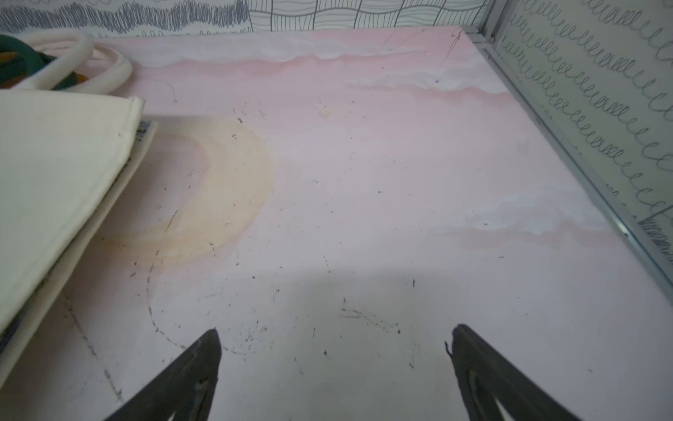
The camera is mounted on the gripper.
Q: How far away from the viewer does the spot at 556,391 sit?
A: 13.0 centimetres.
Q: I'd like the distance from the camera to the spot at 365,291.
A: 15.7 centimetres.
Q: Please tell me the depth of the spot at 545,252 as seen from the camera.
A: 17.2 centimetres.
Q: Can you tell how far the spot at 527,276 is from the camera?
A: 16.3 centimetres.
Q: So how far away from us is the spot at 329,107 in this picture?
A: 25.9 centimetres.
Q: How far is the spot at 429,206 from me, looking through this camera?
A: 19.2 centimetres.
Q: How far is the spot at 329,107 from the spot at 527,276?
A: 22.3 centimetres.
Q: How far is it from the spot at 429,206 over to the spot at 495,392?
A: 13.6 centimetres.
